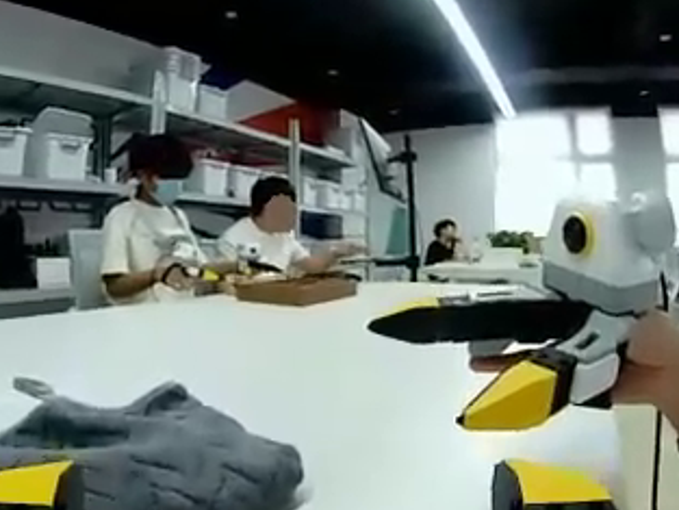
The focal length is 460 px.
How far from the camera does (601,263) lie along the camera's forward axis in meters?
0.254

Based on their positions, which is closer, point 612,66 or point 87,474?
point 87,474

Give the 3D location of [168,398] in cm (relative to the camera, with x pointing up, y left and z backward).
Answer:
(-11.9, 13.9, -34.7)

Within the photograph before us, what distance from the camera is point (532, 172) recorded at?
5.521m

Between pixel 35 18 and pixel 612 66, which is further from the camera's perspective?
pixel 612 66

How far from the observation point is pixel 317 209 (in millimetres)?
4321

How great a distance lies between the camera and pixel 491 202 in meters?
5.724

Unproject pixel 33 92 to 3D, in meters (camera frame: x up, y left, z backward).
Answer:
(0.926, 1.653, -2.011)

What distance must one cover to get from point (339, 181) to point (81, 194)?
3.166 meters

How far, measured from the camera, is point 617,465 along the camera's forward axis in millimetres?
305

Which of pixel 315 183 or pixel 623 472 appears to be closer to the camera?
pixel 623 472

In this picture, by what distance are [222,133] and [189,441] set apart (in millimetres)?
3337

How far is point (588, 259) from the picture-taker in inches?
10.36

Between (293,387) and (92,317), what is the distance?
689 mm

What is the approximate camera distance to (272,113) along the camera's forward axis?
4.660 meters

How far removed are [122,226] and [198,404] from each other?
4.770ft

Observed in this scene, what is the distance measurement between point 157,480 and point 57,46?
3.281m

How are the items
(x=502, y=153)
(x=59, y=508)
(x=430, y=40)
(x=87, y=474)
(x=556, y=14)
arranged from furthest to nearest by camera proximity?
(x=502, y=153) > (x=430, y=40) > (x=556, y=14) > (x=87, y=474) > (x=59, y=508)

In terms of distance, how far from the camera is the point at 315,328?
0.952 metres

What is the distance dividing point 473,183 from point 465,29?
9.492ft

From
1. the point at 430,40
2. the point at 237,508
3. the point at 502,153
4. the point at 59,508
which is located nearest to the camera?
the point at 59,508

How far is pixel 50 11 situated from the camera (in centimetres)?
239.6

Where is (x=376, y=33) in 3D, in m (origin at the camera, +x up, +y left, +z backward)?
(1.941, -0.370, -3.721)
